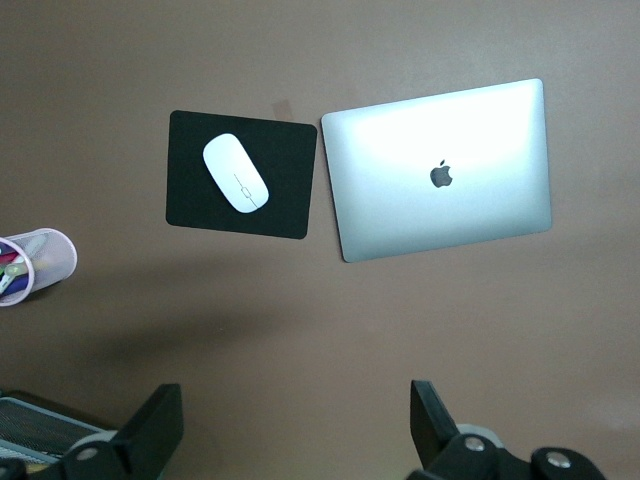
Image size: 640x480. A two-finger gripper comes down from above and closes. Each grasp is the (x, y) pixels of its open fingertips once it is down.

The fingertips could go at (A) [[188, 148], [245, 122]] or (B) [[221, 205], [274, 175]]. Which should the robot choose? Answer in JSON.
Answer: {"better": "B", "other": "slips"}

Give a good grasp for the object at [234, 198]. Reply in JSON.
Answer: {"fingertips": [[214, 187], [260, 159]]}

